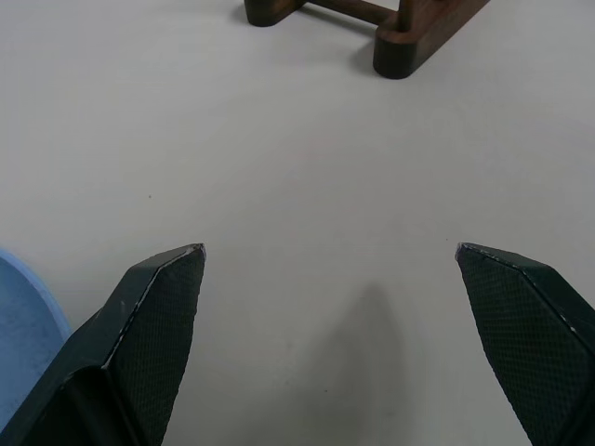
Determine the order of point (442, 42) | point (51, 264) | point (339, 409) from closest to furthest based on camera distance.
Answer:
point (339, 409)
point (51, 264)
point (442, 42)

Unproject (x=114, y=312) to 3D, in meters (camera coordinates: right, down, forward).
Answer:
(-0.032, 0.016, 0.064)

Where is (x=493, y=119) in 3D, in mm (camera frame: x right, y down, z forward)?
(89, -48, 165)

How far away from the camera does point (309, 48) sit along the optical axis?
0.20 metres

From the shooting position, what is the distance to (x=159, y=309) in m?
0.07

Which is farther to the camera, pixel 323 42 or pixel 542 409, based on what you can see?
pixel 323 42

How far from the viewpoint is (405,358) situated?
0.11 m

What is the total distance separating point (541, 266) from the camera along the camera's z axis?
77 mm

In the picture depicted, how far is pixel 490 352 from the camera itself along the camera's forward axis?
85mm

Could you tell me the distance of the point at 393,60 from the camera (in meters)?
0.18

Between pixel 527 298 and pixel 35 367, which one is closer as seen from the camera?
pixel 527 298

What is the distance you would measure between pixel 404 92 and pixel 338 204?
76 mm

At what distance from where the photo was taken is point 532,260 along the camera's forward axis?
0.08m

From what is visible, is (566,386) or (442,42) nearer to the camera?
(566,386)

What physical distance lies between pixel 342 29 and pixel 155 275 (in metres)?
0.19

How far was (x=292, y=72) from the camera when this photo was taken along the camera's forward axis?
19.4 cm

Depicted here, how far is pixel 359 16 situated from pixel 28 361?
22.3 centimetres

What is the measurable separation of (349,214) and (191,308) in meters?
0.07

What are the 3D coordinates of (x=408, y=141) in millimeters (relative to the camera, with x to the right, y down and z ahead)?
(49, -37, 162)

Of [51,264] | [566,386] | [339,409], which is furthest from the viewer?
[51,264]

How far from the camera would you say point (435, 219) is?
137 millimetres

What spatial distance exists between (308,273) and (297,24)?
16.4 centimetres
